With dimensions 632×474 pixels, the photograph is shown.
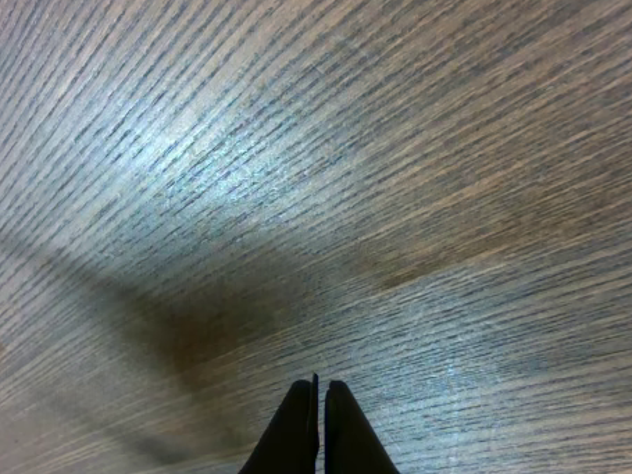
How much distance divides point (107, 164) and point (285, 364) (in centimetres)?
7.6

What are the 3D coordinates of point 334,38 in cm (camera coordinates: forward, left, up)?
(8.9, -0.4, 4.0)

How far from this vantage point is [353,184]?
0.328 feet

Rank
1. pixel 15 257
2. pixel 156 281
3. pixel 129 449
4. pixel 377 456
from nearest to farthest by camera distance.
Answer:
1. pixel 377 456
2. pixel 156 281
3. pixel 15 257
4. pixel 129 449

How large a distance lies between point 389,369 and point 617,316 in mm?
53

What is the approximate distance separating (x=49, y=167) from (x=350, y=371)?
4.22 inches

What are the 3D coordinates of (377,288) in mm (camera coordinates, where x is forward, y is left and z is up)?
(108, -15, -12)

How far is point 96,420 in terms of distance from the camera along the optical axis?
18.5cm

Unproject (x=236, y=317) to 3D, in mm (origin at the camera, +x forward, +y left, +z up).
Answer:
(130, 23, -23)

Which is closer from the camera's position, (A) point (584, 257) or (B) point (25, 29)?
(A) point (584, 257)

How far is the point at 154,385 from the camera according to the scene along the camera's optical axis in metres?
0.159

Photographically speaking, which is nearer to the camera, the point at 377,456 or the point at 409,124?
the point at 377,456

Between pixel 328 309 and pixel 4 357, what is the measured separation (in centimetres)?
16.1

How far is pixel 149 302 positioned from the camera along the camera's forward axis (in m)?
0.142

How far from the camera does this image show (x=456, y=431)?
117mm

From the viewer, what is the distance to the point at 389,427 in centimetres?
12.5

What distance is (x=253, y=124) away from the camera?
0.103m

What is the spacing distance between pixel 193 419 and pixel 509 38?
5.85 inches

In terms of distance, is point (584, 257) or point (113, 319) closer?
point (584, 257)

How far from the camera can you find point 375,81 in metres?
0.089

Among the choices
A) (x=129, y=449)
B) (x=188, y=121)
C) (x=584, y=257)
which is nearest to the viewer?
(x=584, y=257)

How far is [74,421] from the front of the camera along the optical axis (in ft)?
0.632
